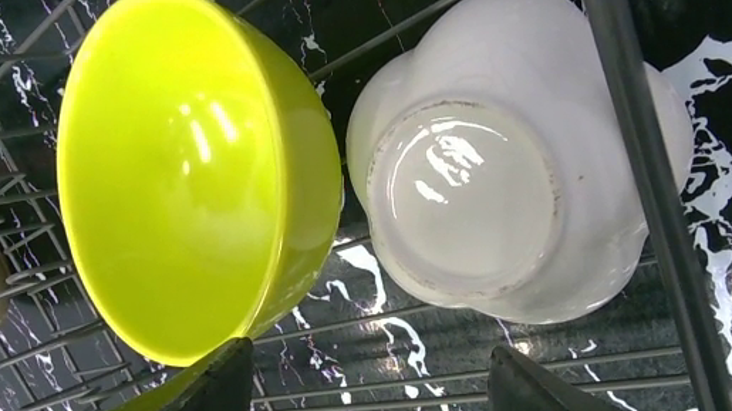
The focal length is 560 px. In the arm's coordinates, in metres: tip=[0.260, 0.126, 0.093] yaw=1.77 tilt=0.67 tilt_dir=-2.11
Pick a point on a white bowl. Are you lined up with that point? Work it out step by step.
White bowl: at (491, 175)
Spot straight below the gripper: (477, 253)
Error right in the image ≈ 0.025 m
Error up in the image ≈ 0.048 m
Image right, in the arm's axes = (cos(yaw), sin(yaw)) = (cos(1.77), sin(1.77)) = (-0.198, 0.980)
Image up, in the arm's axes = (-sin(yaw), cos(yaw)) = (-0.980, -0.198)
Move = error right * image right + error up * image up = 0.025 * (-0.198, 0.980) + 0.048 * (-0.980, -0.198) = (-0.052, 0.015) m
Goal = tip + move = (0.260, 0.126) + (-0.052, 0.015) = (0.208, 0.141) m
Distance to move = sqrt((-0.052)^2 + 0.015^2) = 0.054 m
Lined up (within 0.02 m)? 0.054 >= 0.02, so no
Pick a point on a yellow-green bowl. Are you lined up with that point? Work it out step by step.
Yellow-green bowl: at (201, 168)
Spot straight below the gripper: (477, 253)
Error right in the image ≈ -0.094 m
Error up in the image ≈ 0.032 m
Image right, in the arm's axes = (cos(yaw), sin(yaw)) = (cos(1.77), sin(1.77)) = (-0.198, 0.980)
Image up, in the arm's axes = (-sin(yaw), cos(yaw)) = (-0.980, -0.198)
Move = error right * image right + error up * image up = -0.094 * (-0.198, 0.980) + 0.032 * (-0.980, -0.198) = (-0.013, -0.098) m
Goal = tip + move = (0.260, 0.126) + (-0.013, -0.098) = (0.247, 0.028) m
Distance to move = sqrt((-0.013)^2 + (-0.098)^2) = 0.099 m
Lined up (within 0.02 m)? 0.099 >= 0.02, so no
